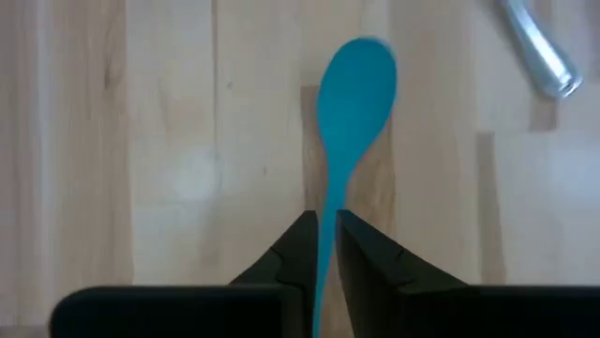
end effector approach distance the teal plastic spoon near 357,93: 53 mm
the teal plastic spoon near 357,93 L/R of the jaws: right
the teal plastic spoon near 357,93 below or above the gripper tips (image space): above
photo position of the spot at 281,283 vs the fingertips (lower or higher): lower
